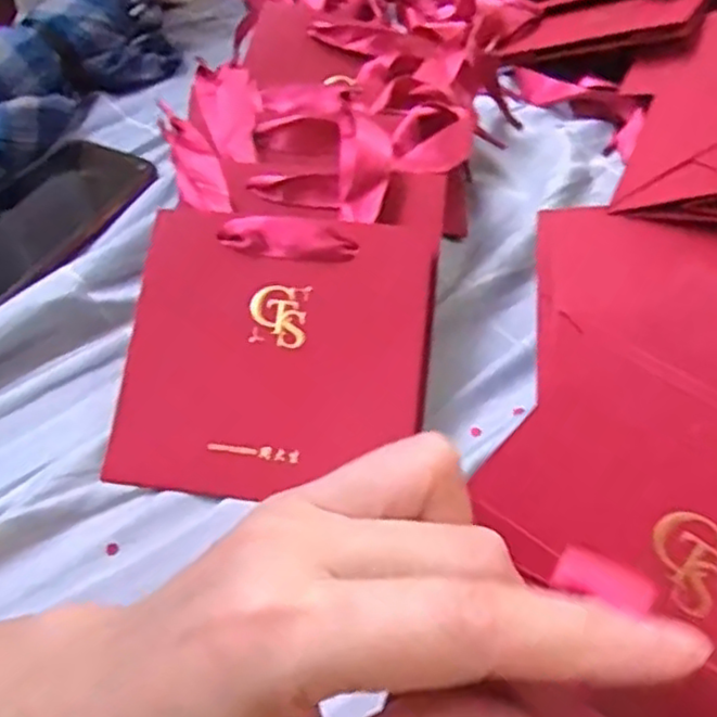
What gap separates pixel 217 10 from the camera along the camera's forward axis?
64.5 cm

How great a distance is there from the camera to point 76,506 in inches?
12.71

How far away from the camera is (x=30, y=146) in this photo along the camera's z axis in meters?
0.501

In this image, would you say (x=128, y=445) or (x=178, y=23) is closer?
(x=128, y=445)

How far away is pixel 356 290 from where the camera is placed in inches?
14.06

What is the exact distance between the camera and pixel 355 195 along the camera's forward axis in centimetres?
37.5

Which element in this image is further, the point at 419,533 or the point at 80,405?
the point at 80,405

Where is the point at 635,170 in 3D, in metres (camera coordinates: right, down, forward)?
(0.147, -0.099, 0.404)

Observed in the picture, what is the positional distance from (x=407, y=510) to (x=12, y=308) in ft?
0.948

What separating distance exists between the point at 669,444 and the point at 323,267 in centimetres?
17.6

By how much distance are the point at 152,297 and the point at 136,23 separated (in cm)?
31.9

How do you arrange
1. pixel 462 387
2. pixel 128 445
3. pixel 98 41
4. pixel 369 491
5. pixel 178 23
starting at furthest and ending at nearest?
pixel 178 23, pixel 98 41, pixel 462 387, pixel 128 445, pixel 369 491

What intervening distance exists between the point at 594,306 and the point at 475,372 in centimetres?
8.0

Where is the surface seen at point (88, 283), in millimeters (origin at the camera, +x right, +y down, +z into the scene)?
(-146, -40, 397)

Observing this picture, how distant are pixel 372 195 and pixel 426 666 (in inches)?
10.98

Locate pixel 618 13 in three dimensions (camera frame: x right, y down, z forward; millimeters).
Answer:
(190, -252, 560)

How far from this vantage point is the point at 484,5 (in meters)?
0.569

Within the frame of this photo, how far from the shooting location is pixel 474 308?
414 mm

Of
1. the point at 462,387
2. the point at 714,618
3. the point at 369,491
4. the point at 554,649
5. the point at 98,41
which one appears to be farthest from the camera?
the point at 98,41

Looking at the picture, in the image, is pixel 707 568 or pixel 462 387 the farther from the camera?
pixel 462 387

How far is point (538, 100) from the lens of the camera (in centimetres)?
55.4

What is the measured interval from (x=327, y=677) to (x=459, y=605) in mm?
28

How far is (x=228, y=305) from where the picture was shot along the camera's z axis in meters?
0.357
